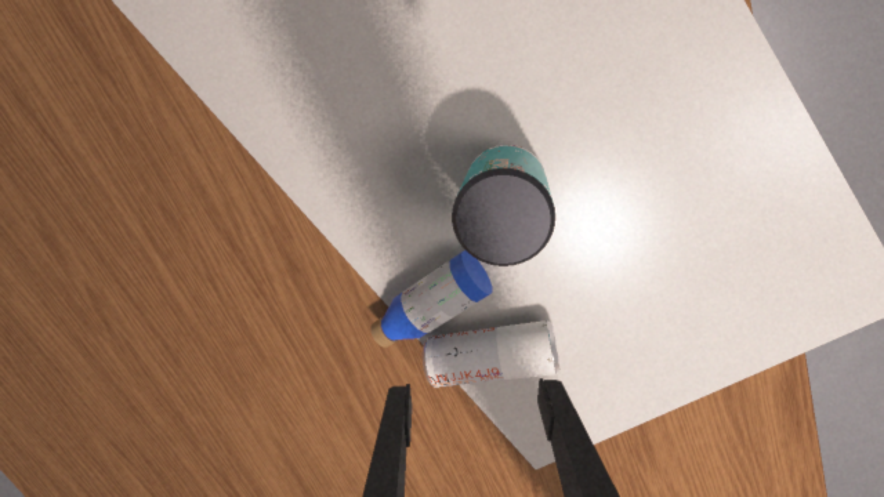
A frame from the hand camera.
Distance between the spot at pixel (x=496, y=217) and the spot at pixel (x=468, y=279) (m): 0.105
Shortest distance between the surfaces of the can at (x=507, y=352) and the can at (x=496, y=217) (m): 0.103
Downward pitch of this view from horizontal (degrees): 66
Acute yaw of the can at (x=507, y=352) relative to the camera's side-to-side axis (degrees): 14
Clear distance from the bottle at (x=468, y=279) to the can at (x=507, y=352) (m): 0.008
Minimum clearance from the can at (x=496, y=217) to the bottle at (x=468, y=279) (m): 0.036
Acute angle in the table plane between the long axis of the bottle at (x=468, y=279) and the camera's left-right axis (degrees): 39
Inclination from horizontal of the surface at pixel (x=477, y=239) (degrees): 0
